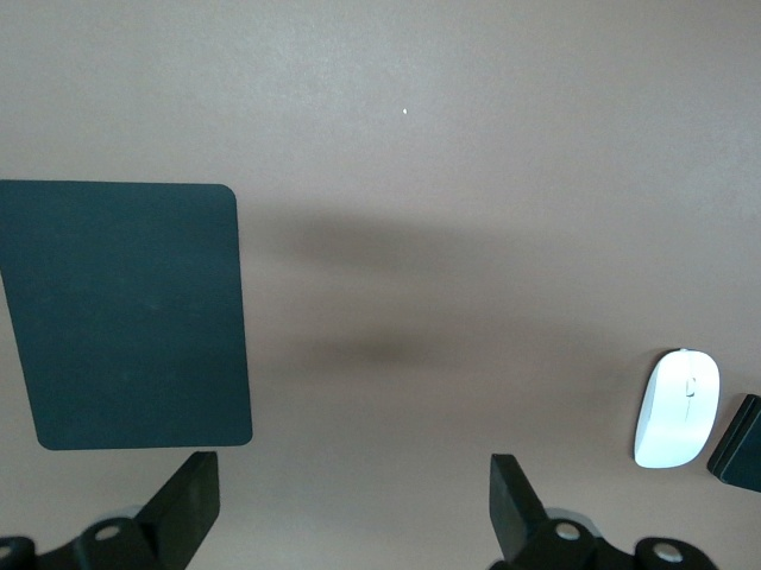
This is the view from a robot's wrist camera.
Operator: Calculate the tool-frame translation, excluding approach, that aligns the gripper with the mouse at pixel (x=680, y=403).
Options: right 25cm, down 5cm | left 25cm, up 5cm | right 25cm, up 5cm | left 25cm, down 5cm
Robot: right 25cm, down 5cm
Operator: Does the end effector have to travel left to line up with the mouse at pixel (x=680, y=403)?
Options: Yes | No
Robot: No
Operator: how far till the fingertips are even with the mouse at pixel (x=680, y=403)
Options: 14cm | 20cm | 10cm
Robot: 20cm
